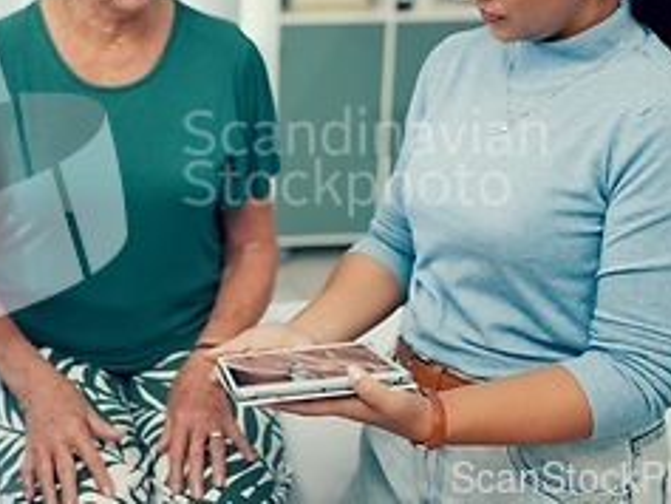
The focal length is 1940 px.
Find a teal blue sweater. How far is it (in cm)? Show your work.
Pixel: (564, 216)
Opposite edges: (513, 46), (627, 431)
Apparent size = √((627 − 513)² + (431 − 46)²) = 402 px
Physical size ≈ 48.0 cm
Distance = focal length × physical size / apparent size = 1940 × 48.0 / 402 = 231.6 cm
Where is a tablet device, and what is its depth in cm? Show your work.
Pixel: (304, 372)
Opposite edges: (219, 378), (406, 369)
Apparent size = √((406 − 219)² + (378 − 369)²) = 187 px
Physical size ≈ 22.4 cm
Distance = focal length × physical size / apparent size = 1940 × 22.4 / 187 = 232.4 cm
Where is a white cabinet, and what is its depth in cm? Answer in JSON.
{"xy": [343, 41], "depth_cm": 446.5}
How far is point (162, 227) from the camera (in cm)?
272.5
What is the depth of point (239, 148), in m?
2.775
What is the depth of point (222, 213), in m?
2.831
